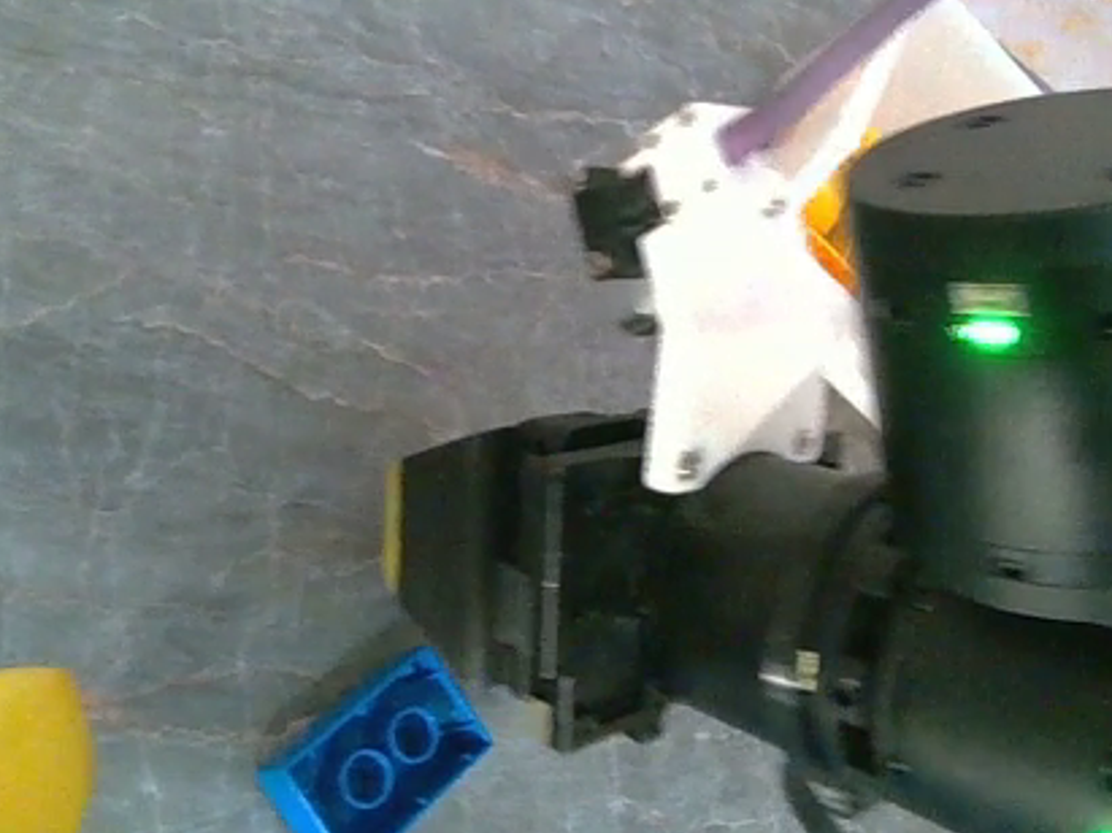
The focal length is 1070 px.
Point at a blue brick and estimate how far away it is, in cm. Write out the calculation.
Pixel: (380, 758)
Edge pixels: (334, 711), (421, 814)
Size in the image = sqrt((421 - 334)^2 + (814 - 711)^2) = 135 px
Physical size ≈ 3.4 cm
Depth = focal length * physical size / size in the image = 1070 * 3.4 / 135 = 26.9 cm
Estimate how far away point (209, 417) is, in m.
0.29
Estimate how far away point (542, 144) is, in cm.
39.9
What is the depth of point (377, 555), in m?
0.30
